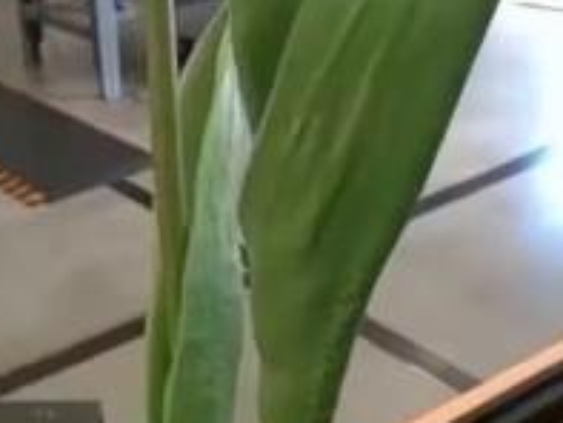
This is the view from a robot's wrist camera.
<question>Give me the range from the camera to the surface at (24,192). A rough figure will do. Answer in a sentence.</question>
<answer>The camera is 9 ft from the surface at (24,192).</answer>
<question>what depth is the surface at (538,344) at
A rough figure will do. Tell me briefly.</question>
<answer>Roughly 7 ft from the viewpoint.</answer>
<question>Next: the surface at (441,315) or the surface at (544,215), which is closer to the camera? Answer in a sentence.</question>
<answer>Pretty sure it's the surface at (441,315).</answer>
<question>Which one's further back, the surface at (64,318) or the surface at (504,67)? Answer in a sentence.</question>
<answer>The surface at (504,67), it's more distant.</answer>
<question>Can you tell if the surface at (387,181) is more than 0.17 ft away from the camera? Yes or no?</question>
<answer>Yes.</answer>
